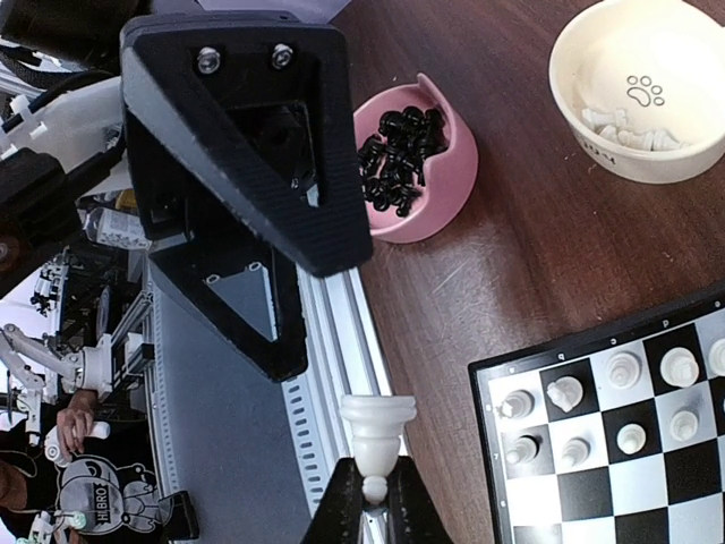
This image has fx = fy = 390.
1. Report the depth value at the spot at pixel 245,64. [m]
~0.09 m.
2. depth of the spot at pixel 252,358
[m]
~0.13 m.
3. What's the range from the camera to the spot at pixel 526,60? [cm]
~26 cm.
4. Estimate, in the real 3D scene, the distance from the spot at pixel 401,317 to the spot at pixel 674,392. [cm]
~20 cm.
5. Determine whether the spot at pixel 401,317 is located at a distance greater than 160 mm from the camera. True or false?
True.
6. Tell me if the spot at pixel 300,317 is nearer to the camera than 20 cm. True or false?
True.
